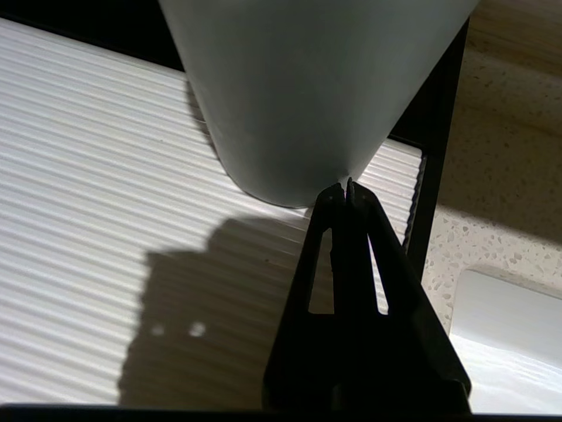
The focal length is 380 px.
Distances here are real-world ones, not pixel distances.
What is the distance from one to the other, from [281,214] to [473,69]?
0.550 feet

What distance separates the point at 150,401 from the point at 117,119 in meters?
0.103

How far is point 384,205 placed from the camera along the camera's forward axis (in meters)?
0.145

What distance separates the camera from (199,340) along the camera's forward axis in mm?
123

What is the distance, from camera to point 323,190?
0.124m

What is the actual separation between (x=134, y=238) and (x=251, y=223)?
0.132ft

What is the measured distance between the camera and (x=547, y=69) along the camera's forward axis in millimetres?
208

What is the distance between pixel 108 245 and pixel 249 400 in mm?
69

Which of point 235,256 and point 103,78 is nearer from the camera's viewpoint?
point 235,256

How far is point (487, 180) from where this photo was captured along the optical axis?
225 millimetres

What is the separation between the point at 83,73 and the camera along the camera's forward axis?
0.532 feet

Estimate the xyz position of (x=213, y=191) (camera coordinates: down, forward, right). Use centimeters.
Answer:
(-0.7, 14.3, -2.5)

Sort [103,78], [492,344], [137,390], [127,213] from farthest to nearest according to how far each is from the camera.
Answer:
[492,344] → [103,78] → [127,213] → [137,390]

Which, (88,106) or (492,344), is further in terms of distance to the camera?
(492,344)

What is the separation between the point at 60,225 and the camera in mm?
136

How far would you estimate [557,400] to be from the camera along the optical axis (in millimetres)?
303

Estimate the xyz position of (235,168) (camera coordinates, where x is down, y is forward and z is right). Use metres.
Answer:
(-0.014, 0.128, -0.015)

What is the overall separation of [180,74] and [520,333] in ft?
0.939

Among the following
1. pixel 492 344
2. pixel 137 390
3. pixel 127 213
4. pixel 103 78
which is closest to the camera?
pixel 137 390

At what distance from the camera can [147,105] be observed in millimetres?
157

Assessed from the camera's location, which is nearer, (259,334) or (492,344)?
(259,334)

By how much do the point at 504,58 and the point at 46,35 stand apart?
0.768 feet

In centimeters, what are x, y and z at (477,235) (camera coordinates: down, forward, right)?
(1.5, 21.5, 11.6)
